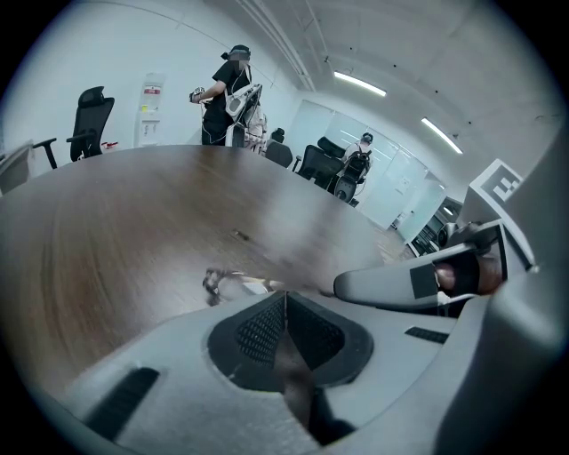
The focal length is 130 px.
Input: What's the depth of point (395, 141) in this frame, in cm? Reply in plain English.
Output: The distance between the lens and point (395, 141) is 263.6 cm.
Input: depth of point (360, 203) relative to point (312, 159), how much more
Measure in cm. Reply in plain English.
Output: The distance from the camera to point (360, 203) exceeds that to point (312, 159) by 212.4 cm.
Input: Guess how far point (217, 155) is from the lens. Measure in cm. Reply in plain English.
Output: The distance between the lens and point (217, 155) is 42.4 cm.
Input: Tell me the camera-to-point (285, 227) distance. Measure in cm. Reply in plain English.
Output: The distance between the lens and point (285, 227) is 24.7 cm.
